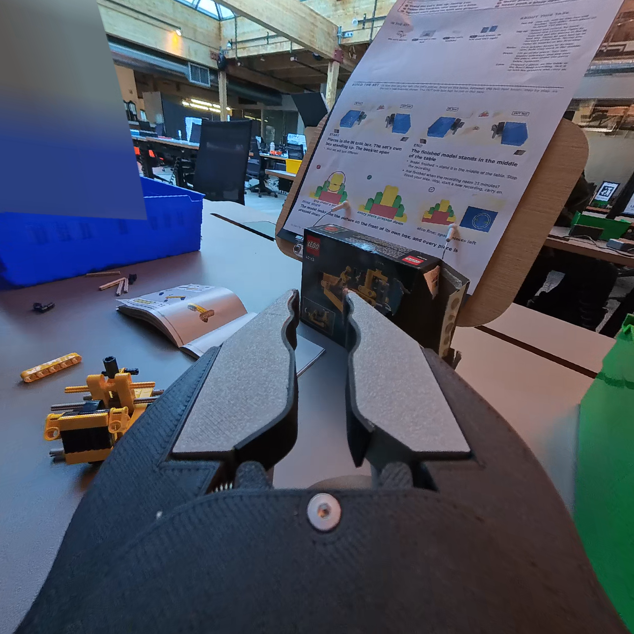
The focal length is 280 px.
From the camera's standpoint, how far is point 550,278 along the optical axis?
2074 millimetres

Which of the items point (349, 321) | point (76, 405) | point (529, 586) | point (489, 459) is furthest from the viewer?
point (76, 405)

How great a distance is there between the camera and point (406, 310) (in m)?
0.254

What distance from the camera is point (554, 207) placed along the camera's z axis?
27.7cm

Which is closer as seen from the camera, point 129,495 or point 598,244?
point 129,495

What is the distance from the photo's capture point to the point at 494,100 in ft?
1.037

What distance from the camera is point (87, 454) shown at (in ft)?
0.577

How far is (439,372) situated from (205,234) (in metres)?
0.663

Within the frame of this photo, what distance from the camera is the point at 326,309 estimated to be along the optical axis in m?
0.332

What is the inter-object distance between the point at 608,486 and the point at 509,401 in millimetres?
131

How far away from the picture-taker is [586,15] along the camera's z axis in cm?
30.4

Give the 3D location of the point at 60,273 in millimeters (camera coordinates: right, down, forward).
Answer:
(-340, -59, 383)

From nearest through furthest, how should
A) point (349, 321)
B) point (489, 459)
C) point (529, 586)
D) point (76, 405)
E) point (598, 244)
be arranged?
1. point (529, 586)
2. point (489, 459)
3. point (349, 321)
4. point (76, 405)
5. point (598, 244)

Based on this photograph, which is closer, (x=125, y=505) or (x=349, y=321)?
(x=125, y=505)

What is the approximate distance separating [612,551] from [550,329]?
402 millimetres

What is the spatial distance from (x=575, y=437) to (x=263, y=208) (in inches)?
190.21

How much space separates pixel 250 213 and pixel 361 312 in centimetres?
86.2

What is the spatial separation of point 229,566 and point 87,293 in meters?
0.435

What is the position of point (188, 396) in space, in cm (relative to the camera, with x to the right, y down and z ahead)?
(-3.5, 2.2, 7.7)

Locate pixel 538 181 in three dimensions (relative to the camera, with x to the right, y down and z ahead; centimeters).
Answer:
(23.0, -14.0, 28.6)

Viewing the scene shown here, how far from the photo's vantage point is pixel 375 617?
0.126 feet

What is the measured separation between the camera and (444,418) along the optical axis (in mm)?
70
